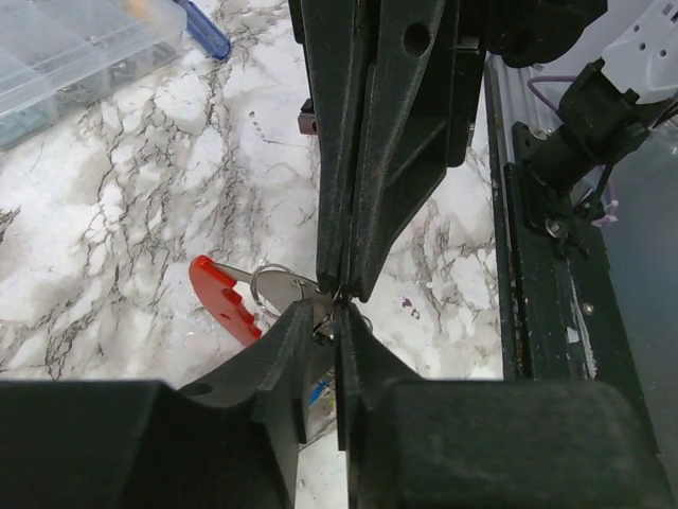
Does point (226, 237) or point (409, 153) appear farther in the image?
point (226, 237)

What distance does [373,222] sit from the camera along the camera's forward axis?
0.427ft

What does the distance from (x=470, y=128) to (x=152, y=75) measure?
0.33 m

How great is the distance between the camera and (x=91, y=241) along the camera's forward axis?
0.908ft

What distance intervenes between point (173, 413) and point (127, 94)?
0.39m

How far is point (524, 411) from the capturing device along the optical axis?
1.25 inches

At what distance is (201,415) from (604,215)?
0.60m

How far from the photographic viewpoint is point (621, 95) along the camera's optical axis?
0.39 metres

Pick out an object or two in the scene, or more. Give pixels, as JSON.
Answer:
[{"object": "thin wire keyring", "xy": [253, 280]}]

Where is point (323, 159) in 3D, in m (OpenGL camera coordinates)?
(-0.006, 0.032, -0.133)

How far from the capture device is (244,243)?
32.0 cm

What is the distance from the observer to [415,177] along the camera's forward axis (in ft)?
0.56

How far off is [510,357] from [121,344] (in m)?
0.30

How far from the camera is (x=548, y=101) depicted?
64.6cm

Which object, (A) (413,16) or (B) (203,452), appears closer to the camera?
(B) (203,452)

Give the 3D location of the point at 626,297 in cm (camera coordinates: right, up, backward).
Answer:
(31.7, -4.2, -45.9)

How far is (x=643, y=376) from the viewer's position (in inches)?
15.72

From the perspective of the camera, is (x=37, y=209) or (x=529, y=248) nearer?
(x=37, y=209)
